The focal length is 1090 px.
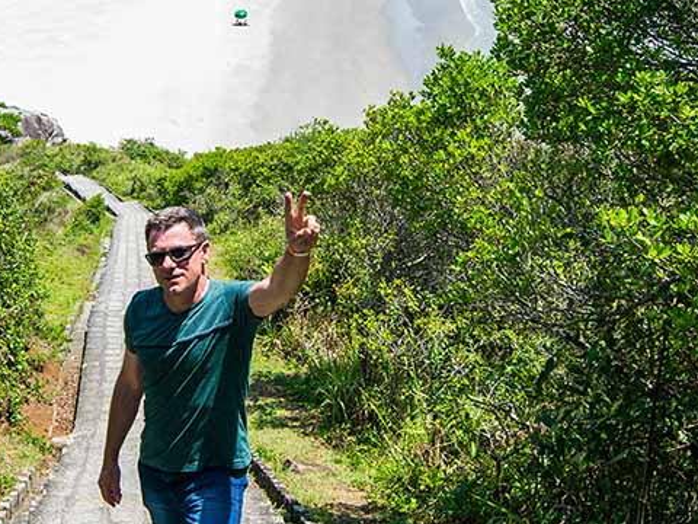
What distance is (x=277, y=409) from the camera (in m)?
9.90

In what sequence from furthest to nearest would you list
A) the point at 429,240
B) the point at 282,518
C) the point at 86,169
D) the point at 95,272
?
1. the point at 86,169
2. the point at 95,272
3. the point at 429,240
4. the point at 282,518

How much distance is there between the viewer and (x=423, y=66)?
32492 millimetres

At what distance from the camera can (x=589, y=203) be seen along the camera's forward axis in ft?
18.5

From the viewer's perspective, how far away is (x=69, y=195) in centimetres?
2254

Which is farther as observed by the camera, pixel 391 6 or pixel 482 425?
pixel 391 6

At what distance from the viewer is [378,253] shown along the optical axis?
10589 millimetres

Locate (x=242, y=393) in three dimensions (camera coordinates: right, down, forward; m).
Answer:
(-0.37, 0.45, 3.73)

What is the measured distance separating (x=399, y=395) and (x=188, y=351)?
5243 mm

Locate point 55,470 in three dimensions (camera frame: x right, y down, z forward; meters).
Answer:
(-2.08, 1.48, 7.63)

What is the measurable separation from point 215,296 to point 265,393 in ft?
23.0

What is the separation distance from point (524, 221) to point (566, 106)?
749 millimetres

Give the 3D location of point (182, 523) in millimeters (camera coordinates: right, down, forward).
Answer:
(-581, 906, 3785)

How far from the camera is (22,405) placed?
9.44 metres

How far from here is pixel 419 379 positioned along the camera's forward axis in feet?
28.0

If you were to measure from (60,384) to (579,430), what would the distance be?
259 inches

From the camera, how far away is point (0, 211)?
9.94 m

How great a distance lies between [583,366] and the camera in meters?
5.36

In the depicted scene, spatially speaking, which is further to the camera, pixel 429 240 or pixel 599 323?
pixel 429 240

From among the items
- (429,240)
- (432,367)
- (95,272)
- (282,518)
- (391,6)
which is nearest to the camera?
(282,518)

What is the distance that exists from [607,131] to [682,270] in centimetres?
138

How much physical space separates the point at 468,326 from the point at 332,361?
2223 millimetres

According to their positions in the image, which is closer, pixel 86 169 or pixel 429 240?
pixel 429 240
